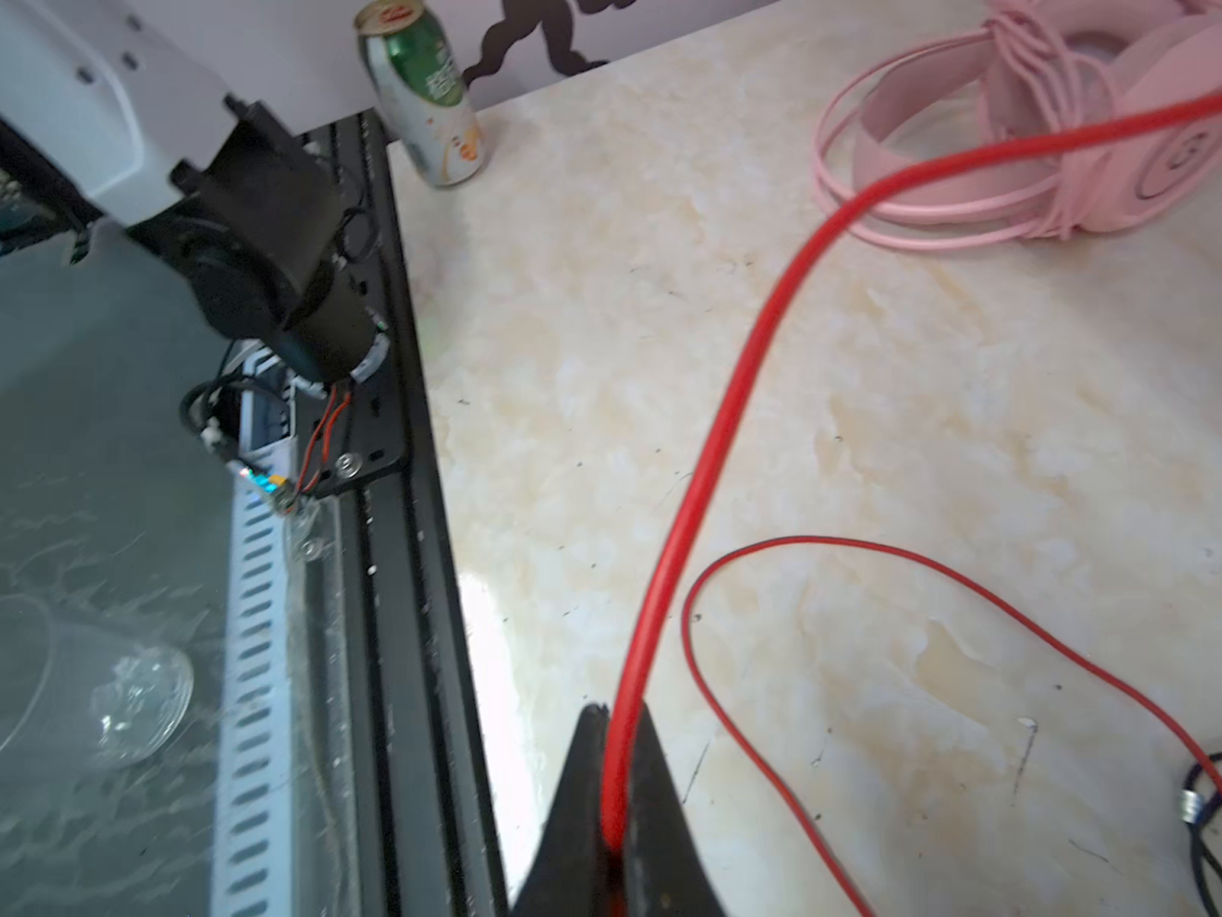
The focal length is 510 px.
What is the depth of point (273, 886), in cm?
23.2
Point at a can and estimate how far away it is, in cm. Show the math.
Position in the image: (428, 112)
Edges: (380, 106), (460, 74)
Apparent size = √((460 - 380)² + (106 - 74)²) = 86 px
True size ≈ 6.5 cm
Distance from the camera = focal length × true size / apparent size = 510 × 6.5 / 86 = 38.5 cm
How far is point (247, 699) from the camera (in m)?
0.271
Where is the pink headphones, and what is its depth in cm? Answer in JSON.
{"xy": [1187, 49], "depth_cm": 25.8}
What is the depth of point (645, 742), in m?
0.080
